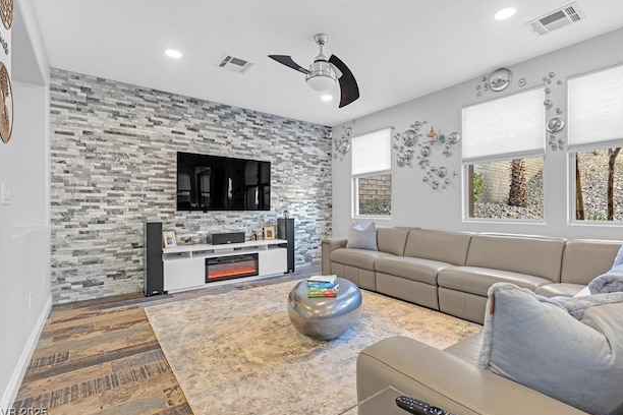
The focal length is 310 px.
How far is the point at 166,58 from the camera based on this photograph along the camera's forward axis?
341 cm

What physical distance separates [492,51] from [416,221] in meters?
2.34

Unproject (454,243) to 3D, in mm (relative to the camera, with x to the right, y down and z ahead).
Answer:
(1728, 437, 3767)

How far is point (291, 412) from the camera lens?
5.59ft

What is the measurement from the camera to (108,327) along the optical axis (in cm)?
296

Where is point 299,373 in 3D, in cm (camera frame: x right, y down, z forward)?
(-8, 111, 209)

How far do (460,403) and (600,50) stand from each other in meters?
3.82

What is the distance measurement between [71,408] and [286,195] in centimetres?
417

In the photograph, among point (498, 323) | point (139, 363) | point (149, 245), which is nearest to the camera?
point (498, 323)

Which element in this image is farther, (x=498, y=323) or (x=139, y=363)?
(x=139, y=363)

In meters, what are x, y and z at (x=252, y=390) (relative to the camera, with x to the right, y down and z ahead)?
(-0.35, 1.11, 1.91)

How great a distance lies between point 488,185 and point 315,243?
10.3 feet

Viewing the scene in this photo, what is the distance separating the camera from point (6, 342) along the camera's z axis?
1.80 meters

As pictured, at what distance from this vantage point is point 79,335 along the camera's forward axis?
2.78 meters

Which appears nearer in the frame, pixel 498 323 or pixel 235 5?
pixel 498 323

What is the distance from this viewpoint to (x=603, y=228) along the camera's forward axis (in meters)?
2.99

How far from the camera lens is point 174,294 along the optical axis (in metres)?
4.07

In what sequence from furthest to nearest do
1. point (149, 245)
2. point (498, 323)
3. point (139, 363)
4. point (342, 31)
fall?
point (149, 245) → point (342, 31) → point (139, 363) → point (498, 323)

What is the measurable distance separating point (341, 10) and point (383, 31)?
19.6 inches

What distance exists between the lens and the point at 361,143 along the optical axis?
5.64 meters

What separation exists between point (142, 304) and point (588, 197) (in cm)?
495

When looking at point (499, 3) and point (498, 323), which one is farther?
point (499, 3)

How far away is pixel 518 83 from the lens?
3.55 m
